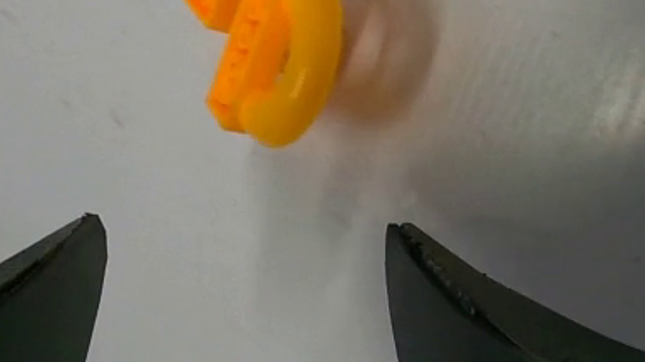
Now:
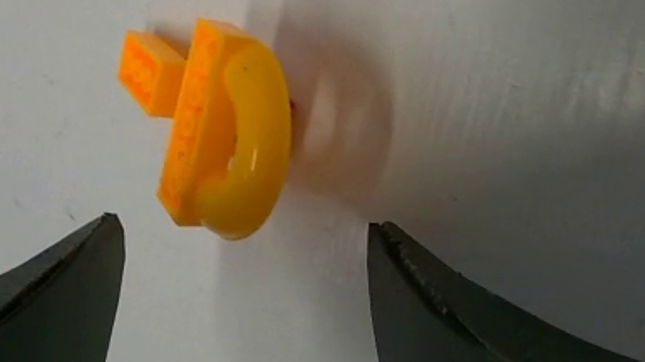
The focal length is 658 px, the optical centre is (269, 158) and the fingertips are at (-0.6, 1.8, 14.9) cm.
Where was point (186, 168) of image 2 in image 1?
[237, 78]
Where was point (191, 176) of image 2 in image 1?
[241, 86]
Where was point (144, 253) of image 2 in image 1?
[186, 159]
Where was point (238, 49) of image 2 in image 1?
out of view
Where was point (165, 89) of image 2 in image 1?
[224, 4]
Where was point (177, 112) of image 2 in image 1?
[233, 26]
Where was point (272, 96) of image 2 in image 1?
[326, 17]
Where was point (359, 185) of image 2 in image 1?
[394, 114]
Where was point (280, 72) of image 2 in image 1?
out of view
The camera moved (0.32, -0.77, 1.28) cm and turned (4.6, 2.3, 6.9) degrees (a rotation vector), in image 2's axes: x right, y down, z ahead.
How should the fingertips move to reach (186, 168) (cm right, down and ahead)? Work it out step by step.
Match in image 1: (237, 78)
Lens distortion: small
Without the rotation = (237, 78) rotated by (-4.6, -2.3, -6.9) degrees = (205, 137)
Disparity in y = 137 - 168 = -31 px
Pixels from centre = 137 - 158 = -21 px
Depth = (focal length · move down - pixels from centre · move ahead) / disparity = (658 · (-0.77) - (-21) · 1.28) / (-31) = (-506.66 - (-26.88)) / (-31) = -479.78 / (-31) = 15.5 cm
Right of the camera = (x - centre x) · depth / focal length = (186 - 269) · 15.5 / 658 = -2.0 cm
Down from the camera = (y - centre y) · depth / focal length = (168 - 158) · 15.5 / 658 = 0.2 cm
Offset = (right, down, depth) - fingertips = (-2.0, 0.2, 15.5) - (-0.6, 1.8, 14.9) = (-1.4, -1.6, 0.6) cm
Between the fingers? no
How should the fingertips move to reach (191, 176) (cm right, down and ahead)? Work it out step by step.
Match in image 1: (241, 86)
Lens distortion: small
Without the rotation = (241, 86) rotated by (-4.6, -2.3, -6.9) degrees = (209, 144)
Disparity in y = 144 - 176 = -32 px
Pixels from centre = 144 - 158 = -14 px
Depth = (focal length · move down - pixels from centre · move ahead) / disparity = (658 · (-0.77) - (-14) · 1.28) / (-32) = (-506.66 - (-17.92)) / (-32) = -488.74 / (-32) = 15.3 cm
Right of the camera = (x - centre x) · depth / focal length = (191 - 269) · 15.3 / 658 = -1.8 cm
Down from the camera = (y - centre y) · depth / focal length = (176 - 158) · 15.3 / 658 = 0.4 cm
Offset = (right, down, depth) - fingertips = (-1.8, 0.4, 15.3) - (-0.6, 1.8, 14.9) = (-1.2, -1.4, 0.4) cm
Between the fingers? maybe
